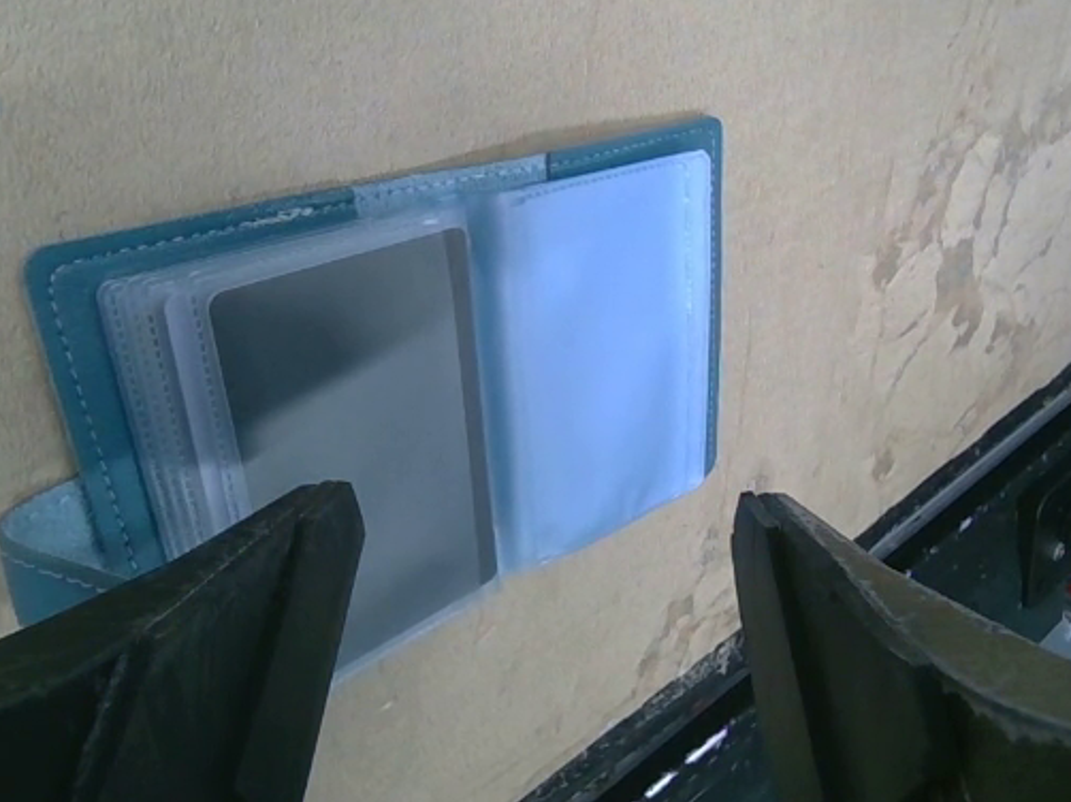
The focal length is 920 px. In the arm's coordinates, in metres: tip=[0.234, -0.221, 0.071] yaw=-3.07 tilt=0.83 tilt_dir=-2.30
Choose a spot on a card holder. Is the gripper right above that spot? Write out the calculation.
Card holder: pixel (429, 338)
Going straight down, the gripper lands at: (402, 418)
Error right in the picture ≈ 0.007 m
Error up in the picture ≈ 0.016 m
Picture right, in the arm's axes = (cos(yaw), sin(yaw)) = (cos(-3.07), sin(-3.07)) = (-0.997, -0.072)
Picture up, in the arm's axes = (-sin(yaw), cos(yaw)) = (0.072, -0.997)
Move = error right × picture right + error up × picture up = 0.007 × (-0.997, -0.072) + 0.016 × (0.072, -0.997) = (-0.006, -0.016) m
Goal = tip + move = (0.234, -0.221) + (-0.006, -0.016) = (0.228, -0.237) m
Distance to move = √((-0.006)² + (-0.016)²) = 0.017 m
Lined up (within 0.02 m)? 0.017 < 0.02, so yes
